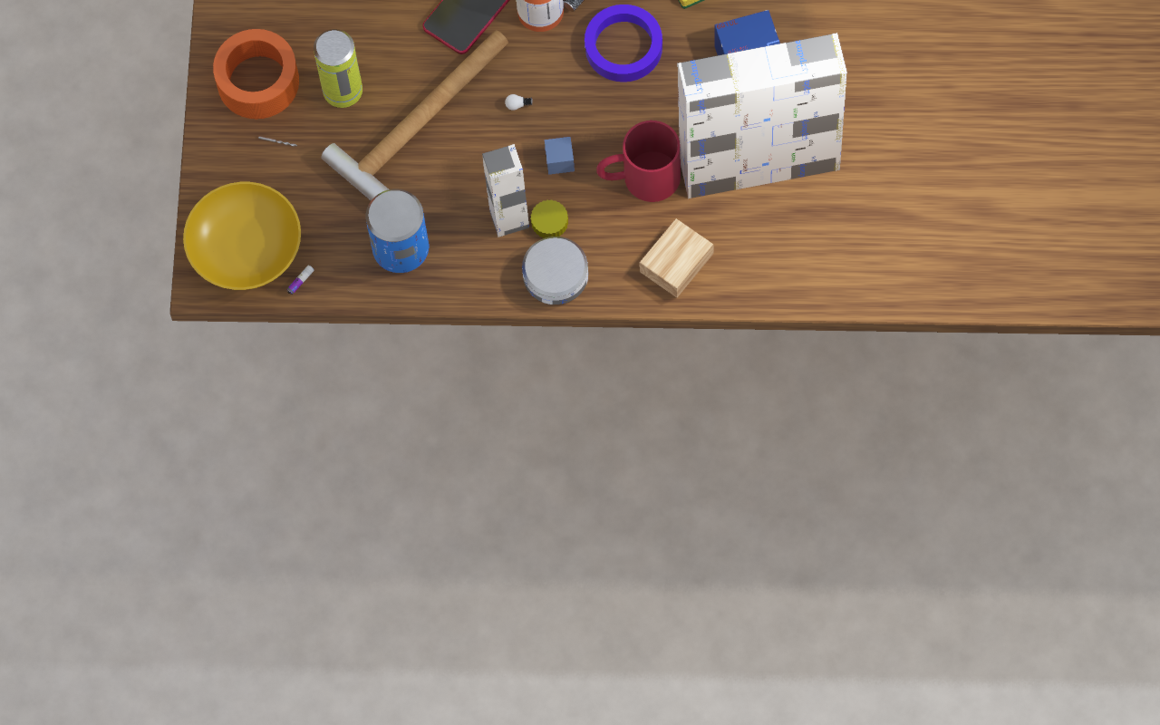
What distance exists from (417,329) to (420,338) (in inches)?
0.60

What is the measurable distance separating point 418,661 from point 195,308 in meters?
0.802

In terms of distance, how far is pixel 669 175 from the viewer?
192.89 inches

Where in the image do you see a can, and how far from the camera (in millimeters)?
(397, 230), 4835 millimeters

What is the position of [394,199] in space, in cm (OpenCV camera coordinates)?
(-23.7, -20.8, 485.1)

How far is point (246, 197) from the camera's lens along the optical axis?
16.275 feet

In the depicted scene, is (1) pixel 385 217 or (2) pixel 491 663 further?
(2) pixel 491 663

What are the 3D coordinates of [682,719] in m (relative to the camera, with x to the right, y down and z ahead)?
(0.148, 0.512, 5.443)

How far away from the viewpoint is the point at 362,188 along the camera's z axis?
4.957 m

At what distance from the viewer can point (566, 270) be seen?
4888 mm

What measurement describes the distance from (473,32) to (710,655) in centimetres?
101.9

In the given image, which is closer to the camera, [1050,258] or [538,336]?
[1050,258]

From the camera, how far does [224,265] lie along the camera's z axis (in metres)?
4.941

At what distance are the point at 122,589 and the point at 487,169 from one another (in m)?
1.100

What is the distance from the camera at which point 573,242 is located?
4.905m

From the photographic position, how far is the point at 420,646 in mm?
5497

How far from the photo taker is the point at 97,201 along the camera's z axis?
577.9cm

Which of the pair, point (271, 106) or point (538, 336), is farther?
point (538, 336)
